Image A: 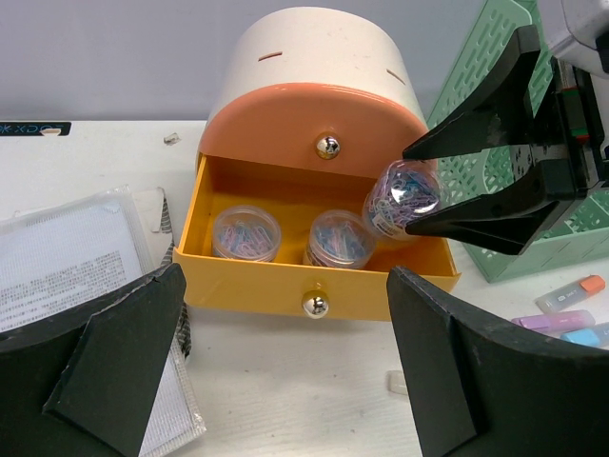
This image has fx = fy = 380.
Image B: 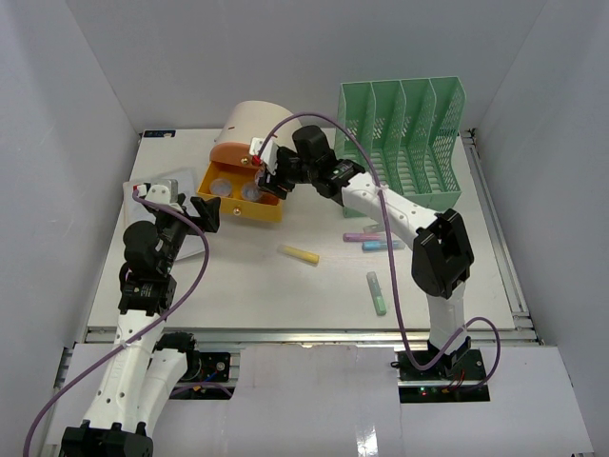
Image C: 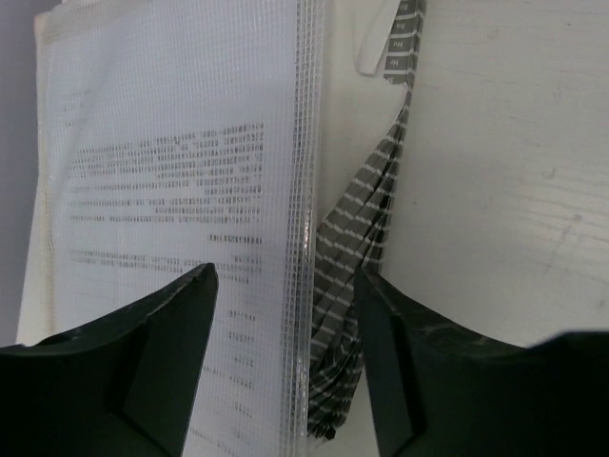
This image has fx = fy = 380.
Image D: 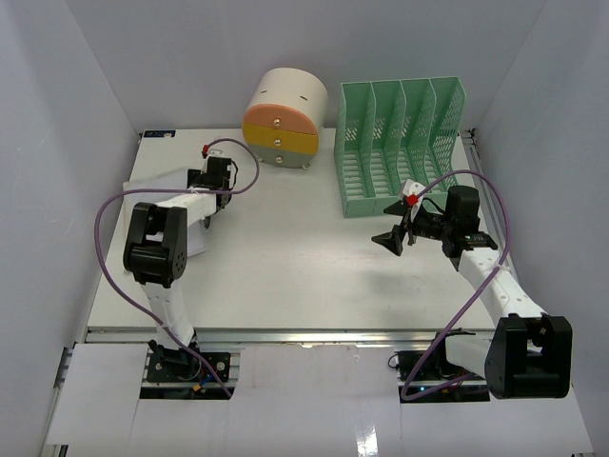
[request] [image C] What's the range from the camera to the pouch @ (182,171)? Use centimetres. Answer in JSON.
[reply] {"result_cm": 22.5}
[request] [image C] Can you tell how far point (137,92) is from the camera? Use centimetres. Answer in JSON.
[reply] {"result_cm": 23.9}
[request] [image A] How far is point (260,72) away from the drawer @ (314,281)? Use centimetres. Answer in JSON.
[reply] {"result_cm": 18.1}
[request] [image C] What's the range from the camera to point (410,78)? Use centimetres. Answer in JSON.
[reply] {"result_cm": 16.3}
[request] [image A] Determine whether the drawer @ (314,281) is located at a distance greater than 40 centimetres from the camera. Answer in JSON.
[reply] {"result": false}
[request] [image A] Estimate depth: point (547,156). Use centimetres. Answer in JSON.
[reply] {"result_cm": 20.5}
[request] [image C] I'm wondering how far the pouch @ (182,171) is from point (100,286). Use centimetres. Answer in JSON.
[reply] {"result_cm": 11.1}
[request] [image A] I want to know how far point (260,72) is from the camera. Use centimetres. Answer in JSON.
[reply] {"result_cm": 31.4}
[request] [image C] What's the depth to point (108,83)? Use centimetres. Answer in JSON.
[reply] {"result_cm": 25.2}
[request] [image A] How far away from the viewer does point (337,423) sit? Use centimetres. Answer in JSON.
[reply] {"result_cm": 37.2}
